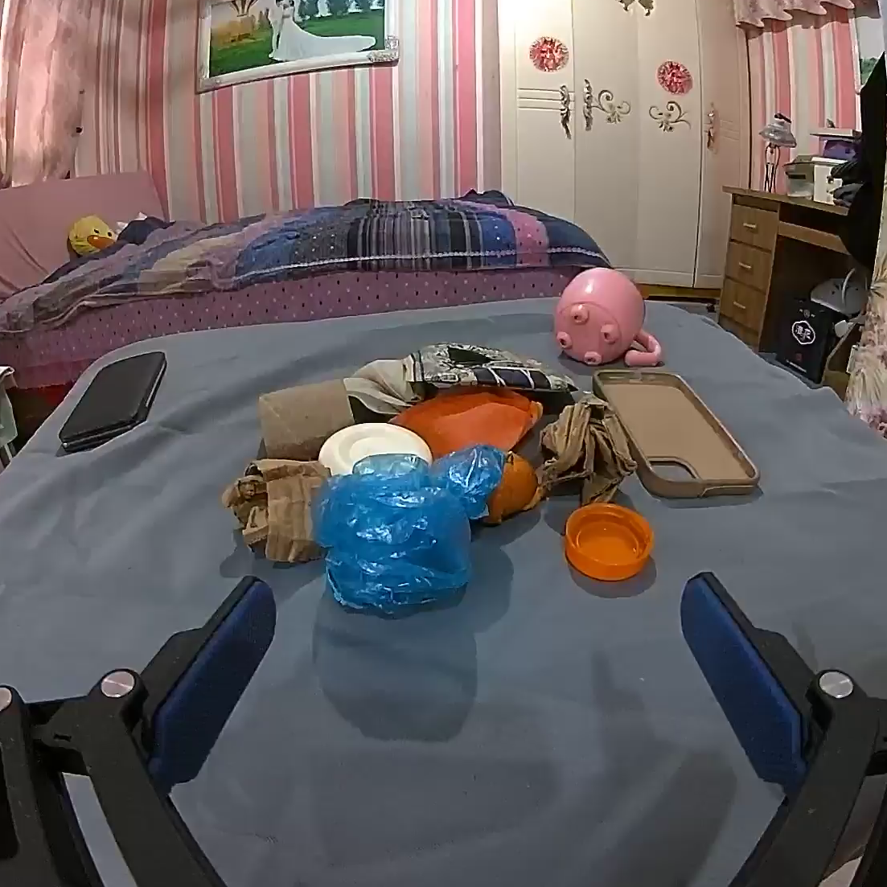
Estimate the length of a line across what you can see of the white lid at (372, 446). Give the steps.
Real size ≈ 5.6 cm
Endpoints: (320, 453), (423, 440)
Size in pixels = √((423 − 320)² + (453 − 440)²) = 104 px
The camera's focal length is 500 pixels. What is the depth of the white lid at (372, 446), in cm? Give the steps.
Depth = focal length × real size / size in pixels = 500 × 5.6 / 104 = 26.9 cm
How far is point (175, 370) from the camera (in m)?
0.42
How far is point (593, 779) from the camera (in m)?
0.13
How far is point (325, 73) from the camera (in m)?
2.39
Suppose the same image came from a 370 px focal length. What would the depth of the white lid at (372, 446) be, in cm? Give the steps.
Depth = focal length × real size / size in pixels = 370 × 5.6 / 104 = 19.9 cm
